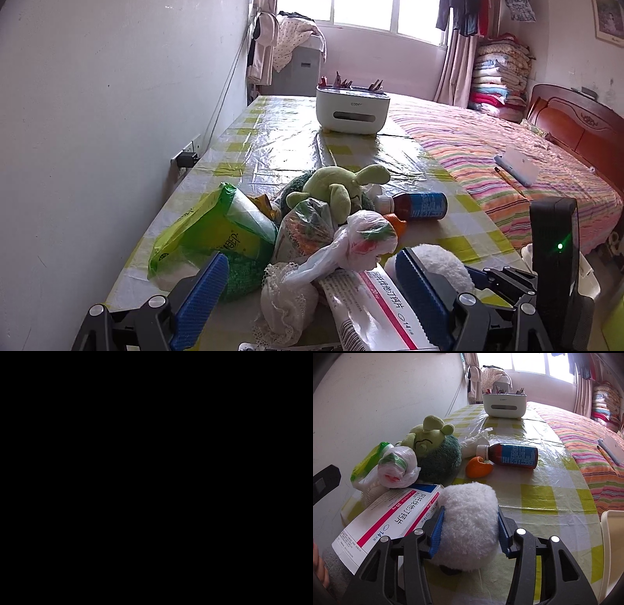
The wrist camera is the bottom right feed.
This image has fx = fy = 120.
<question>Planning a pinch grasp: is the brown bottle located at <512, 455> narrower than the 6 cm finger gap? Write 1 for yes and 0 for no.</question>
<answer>1</answer>
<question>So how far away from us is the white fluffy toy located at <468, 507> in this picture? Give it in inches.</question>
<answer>4.0 in</answer>
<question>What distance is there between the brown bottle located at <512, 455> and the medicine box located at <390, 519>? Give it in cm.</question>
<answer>19.3 cm</answer>
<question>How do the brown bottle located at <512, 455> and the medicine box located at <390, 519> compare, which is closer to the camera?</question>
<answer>The medicine box</answer>
